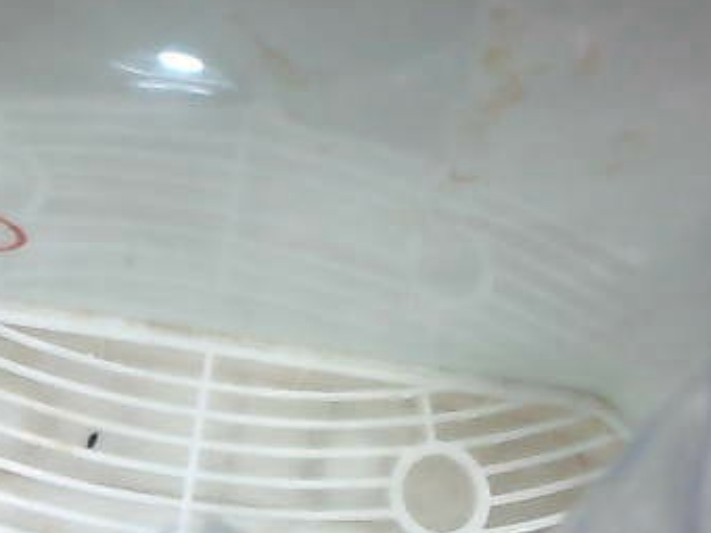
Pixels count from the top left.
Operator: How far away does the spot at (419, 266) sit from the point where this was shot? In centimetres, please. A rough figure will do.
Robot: 18
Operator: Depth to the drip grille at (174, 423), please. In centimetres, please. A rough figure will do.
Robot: 23
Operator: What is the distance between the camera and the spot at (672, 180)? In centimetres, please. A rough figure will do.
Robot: 13
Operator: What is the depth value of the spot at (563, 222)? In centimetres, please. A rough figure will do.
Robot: 15
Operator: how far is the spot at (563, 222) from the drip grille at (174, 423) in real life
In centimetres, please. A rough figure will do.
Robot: 12
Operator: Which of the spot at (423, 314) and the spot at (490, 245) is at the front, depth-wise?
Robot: spot at (490, 245)
